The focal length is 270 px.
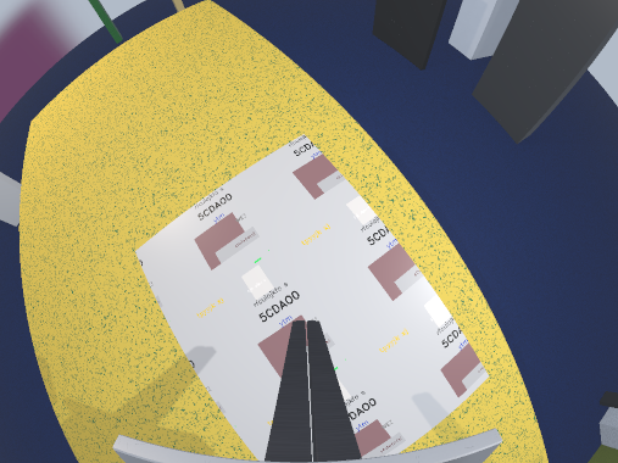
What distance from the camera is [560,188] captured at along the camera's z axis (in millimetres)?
1158

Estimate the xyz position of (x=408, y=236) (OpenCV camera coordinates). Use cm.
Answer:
(8.8, 0.4, 22.8)

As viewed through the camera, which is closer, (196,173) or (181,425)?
(181,425)

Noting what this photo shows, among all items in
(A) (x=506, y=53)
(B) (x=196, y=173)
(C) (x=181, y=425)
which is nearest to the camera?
(C) (x=181, y=425)

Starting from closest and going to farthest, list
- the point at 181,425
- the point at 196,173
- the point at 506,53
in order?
the point at 181,425 → the point at 196,173 → the point at 506,53

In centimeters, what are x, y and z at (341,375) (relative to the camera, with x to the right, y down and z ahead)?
(2.8, 11.4, 19.3)

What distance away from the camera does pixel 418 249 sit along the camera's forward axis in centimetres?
22.4

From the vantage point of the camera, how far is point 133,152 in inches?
10.84

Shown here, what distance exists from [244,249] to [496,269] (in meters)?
1.228

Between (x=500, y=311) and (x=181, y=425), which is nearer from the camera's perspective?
(x=181, y=425)

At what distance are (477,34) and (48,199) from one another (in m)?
2.311

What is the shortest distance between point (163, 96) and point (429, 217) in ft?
1.183

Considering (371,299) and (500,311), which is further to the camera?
(500,311)

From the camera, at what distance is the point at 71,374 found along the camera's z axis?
0.190 meters

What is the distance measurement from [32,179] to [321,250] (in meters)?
0.504

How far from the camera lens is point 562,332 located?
0.902 metres

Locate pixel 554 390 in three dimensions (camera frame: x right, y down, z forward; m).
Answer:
(1.291, 0.769, 0.807)

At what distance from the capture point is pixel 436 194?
1.152 metres

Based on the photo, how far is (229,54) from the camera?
12.78 inches

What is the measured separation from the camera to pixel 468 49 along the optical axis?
4.752 feet

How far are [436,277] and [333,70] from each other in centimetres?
158.8

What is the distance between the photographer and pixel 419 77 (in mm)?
1413

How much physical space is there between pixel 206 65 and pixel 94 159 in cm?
20.5
